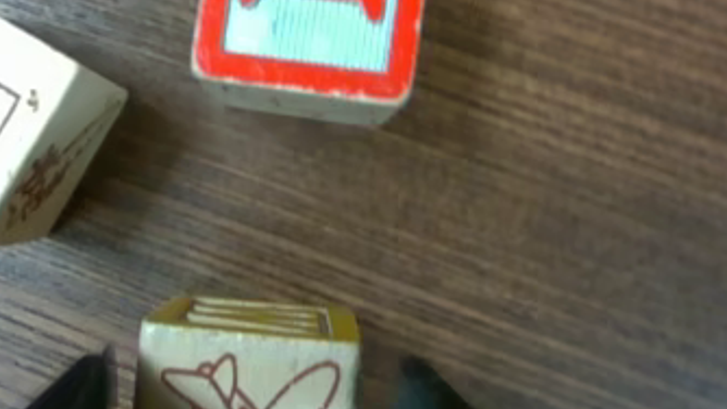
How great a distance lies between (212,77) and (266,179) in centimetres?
3.3

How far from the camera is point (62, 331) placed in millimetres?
121

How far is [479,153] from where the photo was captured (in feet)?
0.413

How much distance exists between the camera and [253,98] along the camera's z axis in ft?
0.343

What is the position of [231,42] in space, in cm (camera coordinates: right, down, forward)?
(-1.8, -2.2, 9.2)

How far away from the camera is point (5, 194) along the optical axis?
0.091 metres

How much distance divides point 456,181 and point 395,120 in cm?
1.5

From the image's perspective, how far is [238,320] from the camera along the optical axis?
9.5 centimetres

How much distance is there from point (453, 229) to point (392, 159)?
0.051ft

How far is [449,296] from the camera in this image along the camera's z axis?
126 mm

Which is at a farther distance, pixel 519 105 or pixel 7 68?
pixel 519 105

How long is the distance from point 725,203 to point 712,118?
0.014 metres

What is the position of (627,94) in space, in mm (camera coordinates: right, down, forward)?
(45, -19, 128)

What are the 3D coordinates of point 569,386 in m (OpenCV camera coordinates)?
(0.033, 0.030, 0.128)

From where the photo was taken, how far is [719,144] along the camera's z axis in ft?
0.424

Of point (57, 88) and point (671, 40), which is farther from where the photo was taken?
point (671, 40)

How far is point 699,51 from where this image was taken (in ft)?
0.422

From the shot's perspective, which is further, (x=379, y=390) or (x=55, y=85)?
(x=379, y=390)

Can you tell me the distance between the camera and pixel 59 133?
0.316 ft

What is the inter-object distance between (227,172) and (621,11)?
0.242 feet
